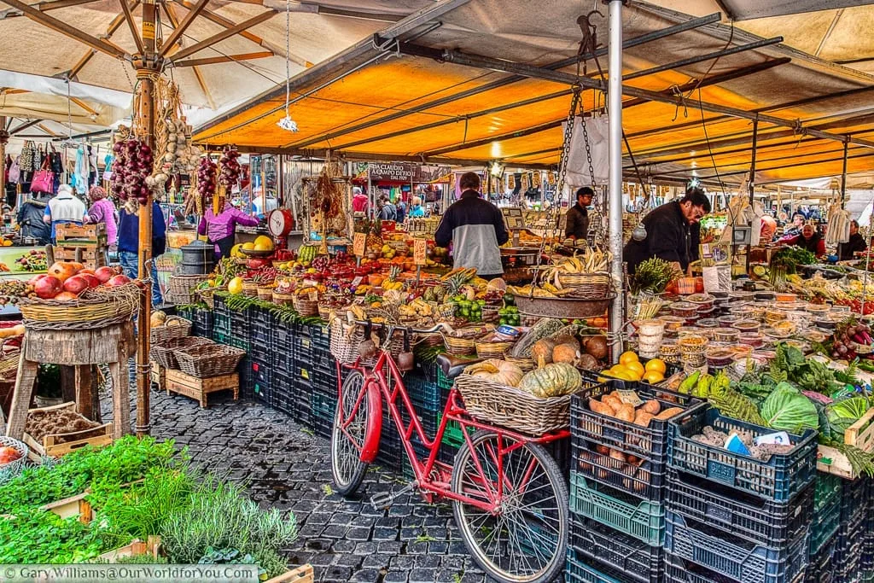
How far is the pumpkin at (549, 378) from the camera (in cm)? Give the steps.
Edge pixels: (518, 385), (582, 378)
True size ~ 32.5 cm
Size in pixels = sqrt((582 - 518)**2 + (385 - 378)**2) = 64 px
Focal length ~ 610 px
Distance from the camera = focal length * true size / size in pixels = 610 * 32.5 / 64 = 309.8 cm
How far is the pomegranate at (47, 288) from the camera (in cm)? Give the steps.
Edge pixels: (32, 286), (62, 286)
True size ~ 17.4 cm
Size in pixels = 62 - 32 = 30 px
Distance from the camera = focal length * true size / size in pixels = 610 * 17.4 / 30 = 353.8 cm
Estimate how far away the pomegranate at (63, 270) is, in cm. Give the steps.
Edge pixels: (47, 272), (83, 267)
True size ~ 22.3 cm
Size in pixels = sqrt((83 - 47)**2 + (272 - 267)**2) = 36 px
Distance from the camera = focal length * true size / size in pixels = 610 * 22.3 / 36 = 377.9 cm
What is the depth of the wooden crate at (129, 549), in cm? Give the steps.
Edge pixels: (98, 557), (160, 552)
True size ~ 25.0 cm
Size in pixels = sqrt((160 - 98)**2 + (557 - 552)**2) = 62 px
Distance from the camera = focal length * true size / size in pixels = 610 * 25.0 / 62 = 246.0 cm
